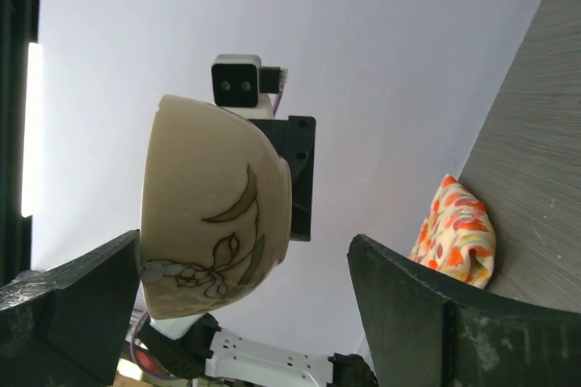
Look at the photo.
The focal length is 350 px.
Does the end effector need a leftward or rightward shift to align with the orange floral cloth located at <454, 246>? Right
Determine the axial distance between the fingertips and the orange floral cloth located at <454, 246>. About 17.4 centimeters
